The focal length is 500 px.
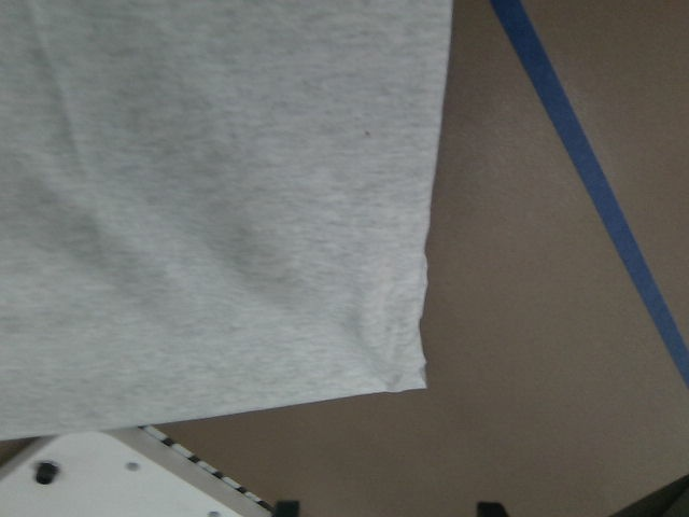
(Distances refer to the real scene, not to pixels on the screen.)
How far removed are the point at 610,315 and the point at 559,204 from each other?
0.254ft

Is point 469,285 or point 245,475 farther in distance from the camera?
point 245,475

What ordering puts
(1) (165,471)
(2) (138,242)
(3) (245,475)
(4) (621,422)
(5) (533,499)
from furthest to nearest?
(5) (533,499) → (4) (621,422) → (3) (245,475) → (1) (165,471) → (2) (138,242)

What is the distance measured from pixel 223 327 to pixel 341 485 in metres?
0.139

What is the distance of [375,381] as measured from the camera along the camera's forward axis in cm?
24.4

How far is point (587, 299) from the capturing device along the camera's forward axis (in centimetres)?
25.8

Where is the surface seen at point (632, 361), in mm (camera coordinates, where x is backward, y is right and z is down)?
(-282, 163, 59)

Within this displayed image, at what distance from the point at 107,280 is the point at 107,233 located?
0.073 feet

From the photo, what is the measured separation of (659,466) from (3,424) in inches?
15.09

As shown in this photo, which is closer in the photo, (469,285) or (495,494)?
(469,285)

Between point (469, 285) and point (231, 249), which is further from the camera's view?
point (469, 285)

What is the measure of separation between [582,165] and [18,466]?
29.3cm

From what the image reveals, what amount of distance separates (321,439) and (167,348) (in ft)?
0.348

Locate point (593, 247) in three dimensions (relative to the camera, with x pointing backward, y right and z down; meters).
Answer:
(-0.243, 0.121, -0.005)

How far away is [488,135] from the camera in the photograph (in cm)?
21.6

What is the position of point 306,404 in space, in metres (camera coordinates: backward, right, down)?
(-0.262, -0.021, 0.078)

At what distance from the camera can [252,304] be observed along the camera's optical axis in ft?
0.704

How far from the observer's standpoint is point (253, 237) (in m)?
0.199

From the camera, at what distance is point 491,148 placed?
219 mm

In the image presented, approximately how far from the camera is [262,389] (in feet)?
0.764

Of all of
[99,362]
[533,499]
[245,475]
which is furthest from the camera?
[533,499]

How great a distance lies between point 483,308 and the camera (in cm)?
25.5

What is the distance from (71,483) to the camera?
240 millimetres
